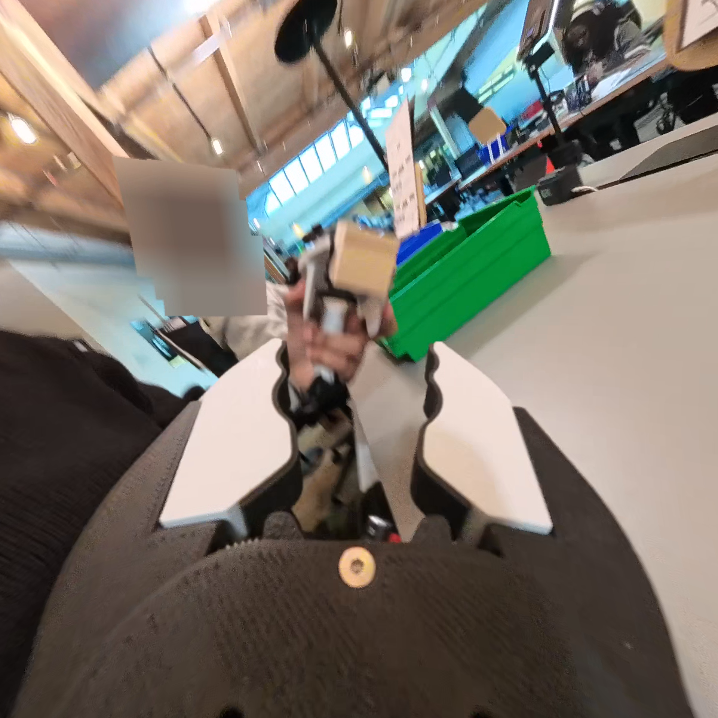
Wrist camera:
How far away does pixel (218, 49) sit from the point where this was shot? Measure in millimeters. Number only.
3129
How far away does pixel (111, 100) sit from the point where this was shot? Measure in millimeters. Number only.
2842
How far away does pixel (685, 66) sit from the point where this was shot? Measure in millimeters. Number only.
284
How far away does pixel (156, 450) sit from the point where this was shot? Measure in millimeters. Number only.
75
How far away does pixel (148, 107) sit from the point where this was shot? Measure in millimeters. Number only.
3418
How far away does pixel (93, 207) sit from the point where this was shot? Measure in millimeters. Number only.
3891
